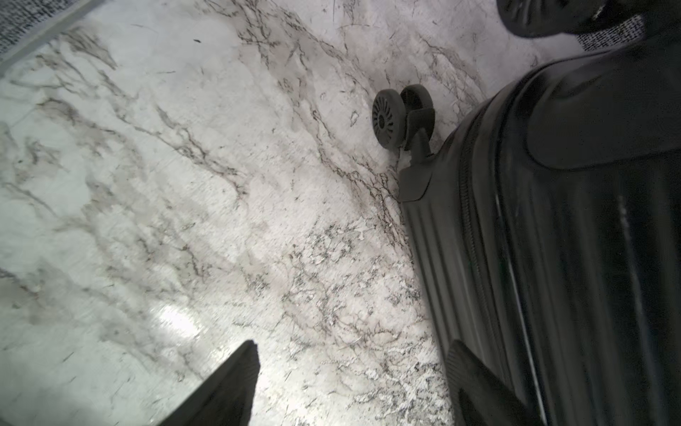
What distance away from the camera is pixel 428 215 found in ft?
0.64

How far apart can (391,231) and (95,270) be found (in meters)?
0.26

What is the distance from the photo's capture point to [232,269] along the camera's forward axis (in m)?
0.21

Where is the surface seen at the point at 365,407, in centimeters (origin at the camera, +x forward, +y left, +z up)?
(24.5, -1.8, -18.2)

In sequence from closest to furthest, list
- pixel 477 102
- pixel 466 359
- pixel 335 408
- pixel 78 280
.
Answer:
1. pixel 466 359
2. pixel 78 280
3. pixel 335 408
4. pixel 477 102

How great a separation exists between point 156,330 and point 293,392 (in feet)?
0.43

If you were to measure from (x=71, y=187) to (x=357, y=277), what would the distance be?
248 mm

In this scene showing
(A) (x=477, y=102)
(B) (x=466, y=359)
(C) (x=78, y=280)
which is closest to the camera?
(B) (x=466, y=359)

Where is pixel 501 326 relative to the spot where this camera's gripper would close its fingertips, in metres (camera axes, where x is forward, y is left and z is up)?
(0.049, -0.093, -0.011)

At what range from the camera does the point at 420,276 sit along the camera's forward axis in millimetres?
233

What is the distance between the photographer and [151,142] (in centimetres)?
20.1

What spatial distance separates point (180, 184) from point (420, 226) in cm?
21.2

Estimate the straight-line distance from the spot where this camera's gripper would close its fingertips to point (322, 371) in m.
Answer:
0.17

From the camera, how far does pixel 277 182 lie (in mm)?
229

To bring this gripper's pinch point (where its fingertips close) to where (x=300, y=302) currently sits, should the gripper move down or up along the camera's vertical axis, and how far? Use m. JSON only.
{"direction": "down", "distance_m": 0.027}

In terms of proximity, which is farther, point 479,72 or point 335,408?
point 479,72

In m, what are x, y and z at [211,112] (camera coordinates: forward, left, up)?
(0.215, 0.123, 0.090)

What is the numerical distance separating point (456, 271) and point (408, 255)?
92 millimetres

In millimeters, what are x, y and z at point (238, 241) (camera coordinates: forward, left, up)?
(218, 100, -20)

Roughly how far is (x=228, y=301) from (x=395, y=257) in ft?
0.55

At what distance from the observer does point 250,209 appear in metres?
0.22

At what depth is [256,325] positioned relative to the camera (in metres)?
0.22

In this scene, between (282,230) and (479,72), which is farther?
(479,72)

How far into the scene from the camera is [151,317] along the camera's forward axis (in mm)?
198

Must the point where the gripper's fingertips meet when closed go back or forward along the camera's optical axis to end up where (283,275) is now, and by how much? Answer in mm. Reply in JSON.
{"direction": "forward", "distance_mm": 132}

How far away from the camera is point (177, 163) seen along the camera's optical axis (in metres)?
0.21

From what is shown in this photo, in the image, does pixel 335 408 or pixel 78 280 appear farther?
pixel 335 408
